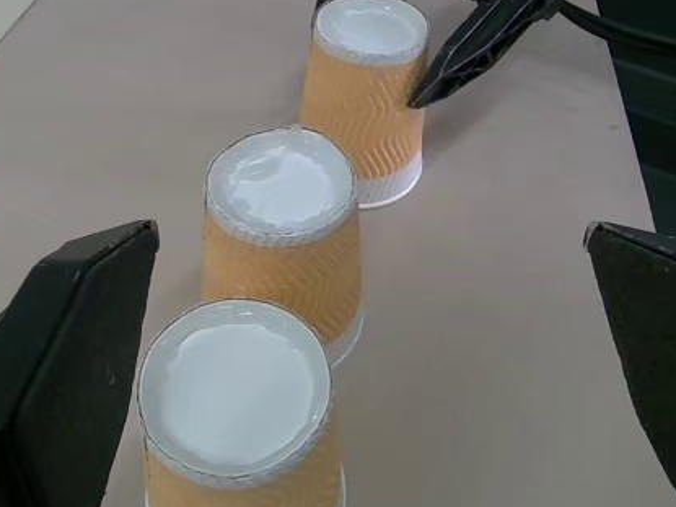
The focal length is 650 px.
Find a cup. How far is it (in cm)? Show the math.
Position in the image: (246, 493)
Edge pixels: (145, 450), (335, 434)
Span in pixels = √((335 − 145)² + (450 − 434)²) = 191 px
Physical span ≈ 5.3 cm
Distance = focal length × physical span / span in pixels = 650 × 5.3 / 191 = 18.0 cm
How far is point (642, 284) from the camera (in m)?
0.088
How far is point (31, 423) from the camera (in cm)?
6.1
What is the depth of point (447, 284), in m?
0.301
